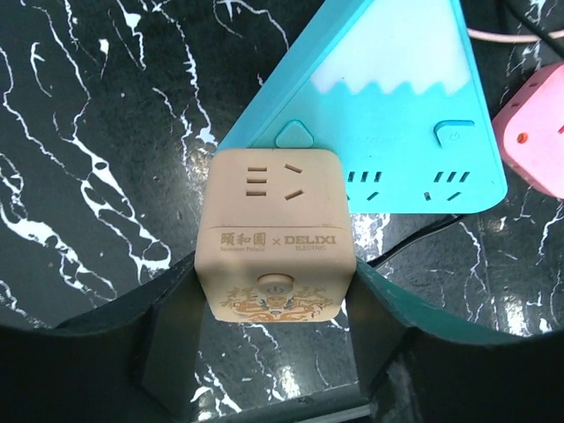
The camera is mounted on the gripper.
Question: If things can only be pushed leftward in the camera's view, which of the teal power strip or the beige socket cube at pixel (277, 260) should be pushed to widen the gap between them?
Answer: the beige socket cube

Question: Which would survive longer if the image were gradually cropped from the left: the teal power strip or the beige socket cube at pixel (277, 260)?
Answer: the teal power strip

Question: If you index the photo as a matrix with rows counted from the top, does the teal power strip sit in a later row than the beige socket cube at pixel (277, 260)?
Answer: no

